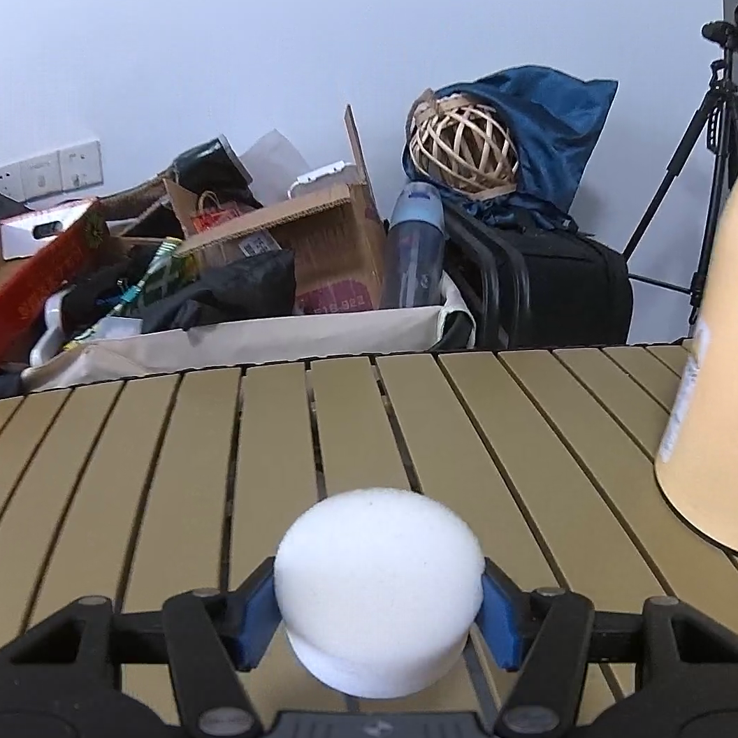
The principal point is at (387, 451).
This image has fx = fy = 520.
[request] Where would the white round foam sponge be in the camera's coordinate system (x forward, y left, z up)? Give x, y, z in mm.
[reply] (125, 1, -33)
